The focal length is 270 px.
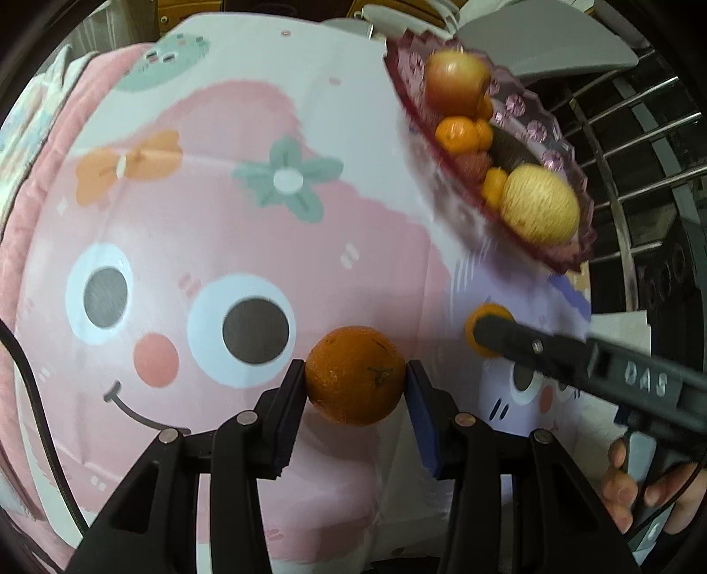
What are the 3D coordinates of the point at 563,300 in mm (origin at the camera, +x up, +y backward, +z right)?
(-2, -263, 262)

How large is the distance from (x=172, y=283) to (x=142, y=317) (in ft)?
0.099

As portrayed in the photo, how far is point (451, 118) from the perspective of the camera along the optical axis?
182 mm

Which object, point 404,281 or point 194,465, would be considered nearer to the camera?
point 194,465

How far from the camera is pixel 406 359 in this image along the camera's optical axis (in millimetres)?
184

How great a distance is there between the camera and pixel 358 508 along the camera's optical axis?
159mm

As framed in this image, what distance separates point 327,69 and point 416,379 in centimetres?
27.8

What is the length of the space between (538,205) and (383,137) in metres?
0.137

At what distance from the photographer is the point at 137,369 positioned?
0.126 m

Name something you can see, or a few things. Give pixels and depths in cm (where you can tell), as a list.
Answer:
- big yellow pear-like fruit (541, 205): 14.4 cm
- pink plastic fruit tray (442, 146)
- apple (458, 82): 14.9 cm
- cloth (221, 221): 15.4 cm
- metal rail (664, 127)

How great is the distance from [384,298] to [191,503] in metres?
0.160

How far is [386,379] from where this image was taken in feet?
0.331

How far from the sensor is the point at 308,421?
158mm

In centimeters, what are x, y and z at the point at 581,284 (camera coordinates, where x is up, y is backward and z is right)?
(2.2, -28.9, 33.1)

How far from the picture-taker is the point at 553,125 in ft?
0.713

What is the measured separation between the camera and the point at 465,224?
21.7 cm

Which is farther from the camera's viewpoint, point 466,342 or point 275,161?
point 466,342
